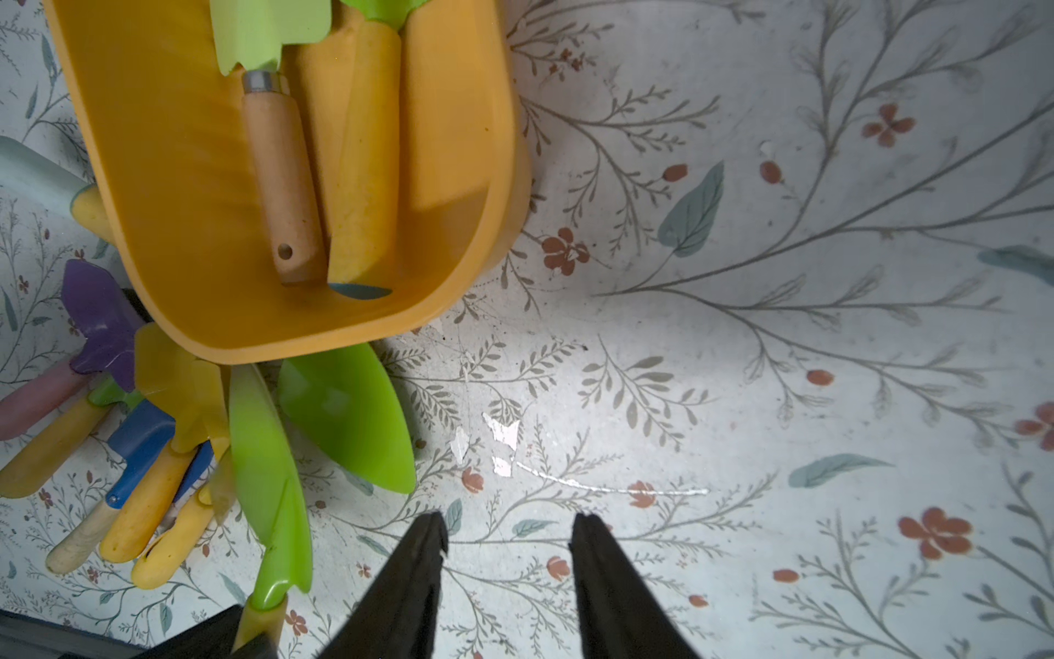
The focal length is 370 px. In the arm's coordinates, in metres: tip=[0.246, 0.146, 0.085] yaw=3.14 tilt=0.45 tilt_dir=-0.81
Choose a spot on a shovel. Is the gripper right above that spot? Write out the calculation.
Shovel: pixel (338, 401)
Spot straight below the gripper: (567, 416)
Gap right in the picture ≈ -0.124 m
Gap up in the picture ≈ -0.005 m, ignoring height (the point only appears above the landing spot because of the viewpoint)
Picture right, in the arm's axes = (cos(yaw), sin(yaw)) = (cos(3.14), sin(3.14)) = (-1.000, 0.002)
Picture up, in the arm's axes = (-sin(yaw), cos(yaw)) = (-0.002, -1.000)
Move = gap right × picture right + gap up × picture up = -0.124 × (-1.000, 0.002) + (-0.005) × (-0.002, -1.000) = (0.124, 0.005) m
Goal = tip + move = (0.246, 0.146) + (0.124, 0.005) = (0.370, 0.151) m
Length of the move = √(0.124² + 0.005²) = 0.124 m
Lined up (within 0.02 m)? 0.124 ≥ 0.02, so no
